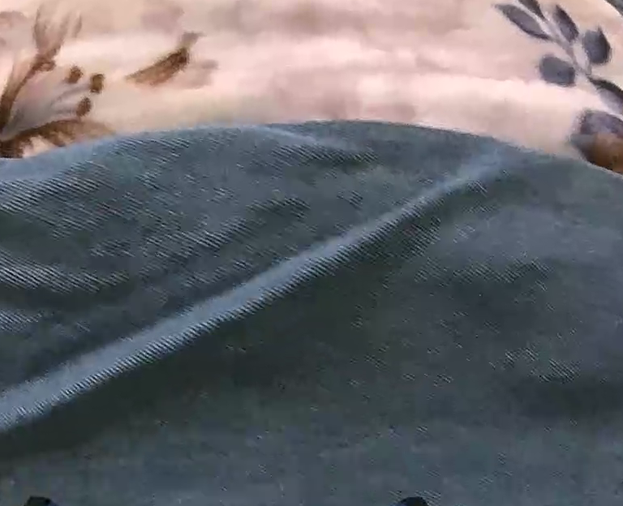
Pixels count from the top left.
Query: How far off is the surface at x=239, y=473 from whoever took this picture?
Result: 13.4 centimetres
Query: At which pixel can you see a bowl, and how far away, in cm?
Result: not in frame
